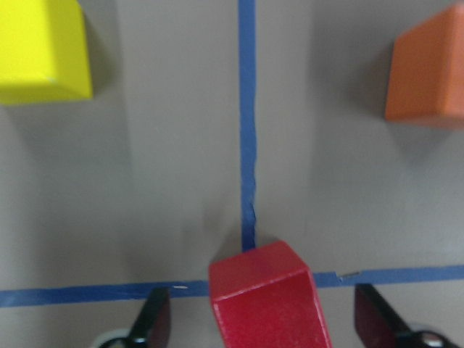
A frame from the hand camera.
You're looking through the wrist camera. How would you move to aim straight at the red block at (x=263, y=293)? right by 0.001m; up by 0.004m
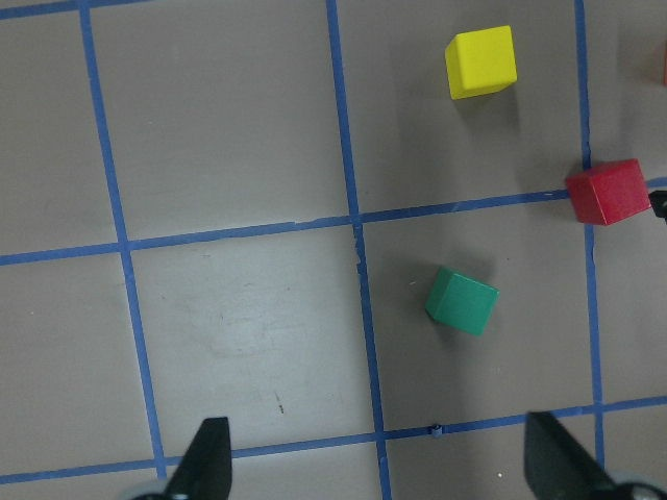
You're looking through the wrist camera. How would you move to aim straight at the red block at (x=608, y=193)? right by 0.238m; up by 0.079m
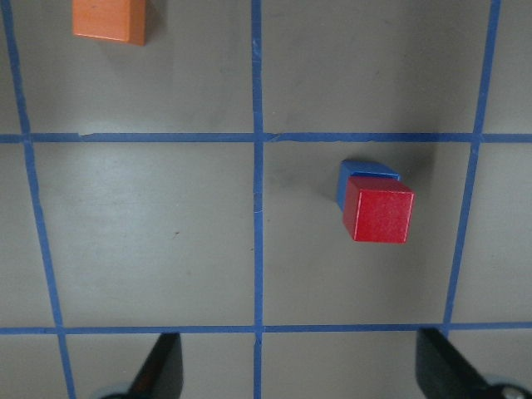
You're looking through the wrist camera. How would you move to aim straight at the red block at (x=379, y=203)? right by 0.086m; up by 0.034m
